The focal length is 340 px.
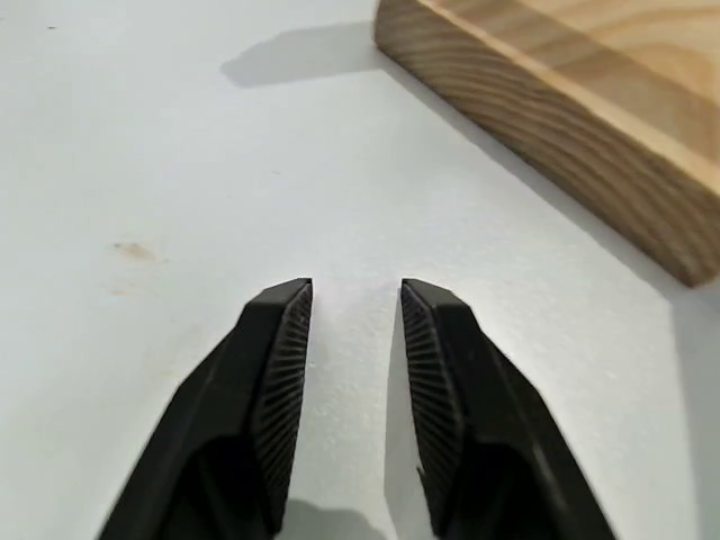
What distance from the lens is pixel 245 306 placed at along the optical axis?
7.3cm

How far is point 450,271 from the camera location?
0.110 metres

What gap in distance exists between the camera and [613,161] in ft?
0.369

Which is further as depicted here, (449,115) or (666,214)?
(449,115)

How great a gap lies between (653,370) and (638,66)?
0.339 ft

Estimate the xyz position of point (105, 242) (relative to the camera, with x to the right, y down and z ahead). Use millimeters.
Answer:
(-86, -13, 117)

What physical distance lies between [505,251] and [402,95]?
0.088 m

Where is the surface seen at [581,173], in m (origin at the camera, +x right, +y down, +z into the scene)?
(0.080, -0.038, 0.123)

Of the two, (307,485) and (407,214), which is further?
(407,214)

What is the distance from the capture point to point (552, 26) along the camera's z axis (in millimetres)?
130

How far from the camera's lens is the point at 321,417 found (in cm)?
8.8

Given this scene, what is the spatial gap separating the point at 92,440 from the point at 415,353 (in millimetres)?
86

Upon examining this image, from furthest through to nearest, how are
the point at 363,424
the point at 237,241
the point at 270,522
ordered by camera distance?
the point at 237,241 → the point at 363,424 → the point at 270,522

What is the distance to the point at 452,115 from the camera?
0.480 feet

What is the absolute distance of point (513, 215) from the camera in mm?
121

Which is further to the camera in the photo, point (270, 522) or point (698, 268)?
point (698, 268)

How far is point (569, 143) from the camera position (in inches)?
4.79

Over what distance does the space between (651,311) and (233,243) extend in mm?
135

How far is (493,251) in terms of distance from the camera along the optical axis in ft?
0.374

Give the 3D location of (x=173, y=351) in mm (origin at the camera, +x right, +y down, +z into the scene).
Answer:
(-53, 21, 98)

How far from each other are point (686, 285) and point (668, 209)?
0.085 feet

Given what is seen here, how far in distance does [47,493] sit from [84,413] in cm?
1.9

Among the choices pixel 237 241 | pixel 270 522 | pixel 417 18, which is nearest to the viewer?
pixel 270 522
